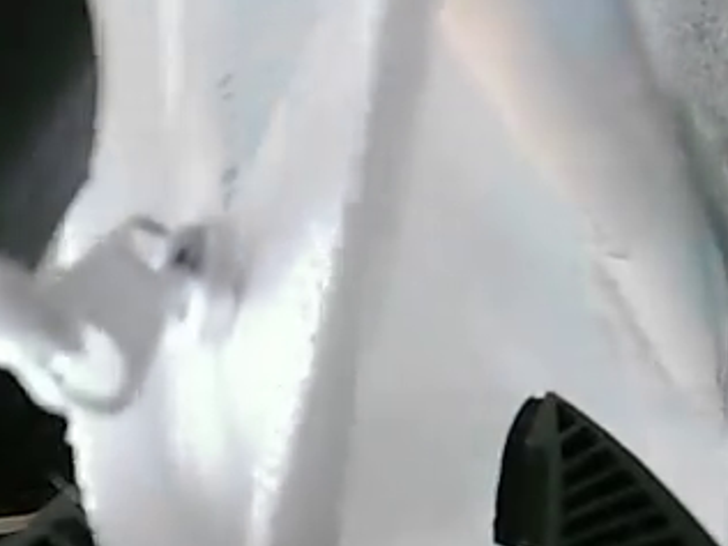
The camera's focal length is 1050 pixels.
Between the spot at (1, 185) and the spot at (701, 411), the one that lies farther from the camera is the spot at (701, 411).
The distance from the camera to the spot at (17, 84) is 87 millimeters.
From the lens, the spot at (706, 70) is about 286 millimeters away.
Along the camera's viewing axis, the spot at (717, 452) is 264 millimeters out.
